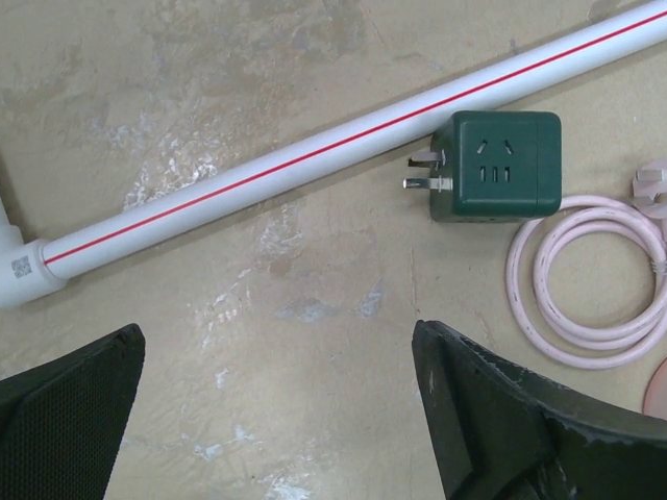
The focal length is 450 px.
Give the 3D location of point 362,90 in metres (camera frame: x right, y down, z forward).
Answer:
(0.018, -0.104, 0.294)

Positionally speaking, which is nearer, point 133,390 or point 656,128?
point 133,390

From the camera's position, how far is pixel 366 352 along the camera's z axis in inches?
11.42

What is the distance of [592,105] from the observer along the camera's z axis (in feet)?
0.98

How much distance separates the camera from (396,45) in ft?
0.97

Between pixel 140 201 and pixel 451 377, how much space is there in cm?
24.2

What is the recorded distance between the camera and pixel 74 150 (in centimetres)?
28.6

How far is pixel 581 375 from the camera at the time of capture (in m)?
0.30

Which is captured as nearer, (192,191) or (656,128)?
(192,191)

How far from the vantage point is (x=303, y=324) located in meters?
0.29

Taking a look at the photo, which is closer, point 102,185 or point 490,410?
point 490,410

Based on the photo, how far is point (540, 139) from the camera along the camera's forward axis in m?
0.24

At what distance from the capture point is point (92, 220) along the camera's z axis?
285mm

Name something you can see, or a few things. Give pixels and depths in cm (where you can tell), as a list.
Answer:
- coiled pink cord (542, 283)
- white pipe (276, 172): 26.3 cm
- green cube adapter (495, 167): 23.9 cm

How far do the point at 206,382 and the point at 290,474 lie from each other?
3.16 inches

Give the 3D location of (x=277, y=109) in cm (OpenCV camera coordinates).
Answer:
(-3.7, -9.2, 29.1)

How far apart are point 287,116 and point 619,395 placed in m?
0.28

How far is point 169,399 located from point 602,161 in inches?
12.66
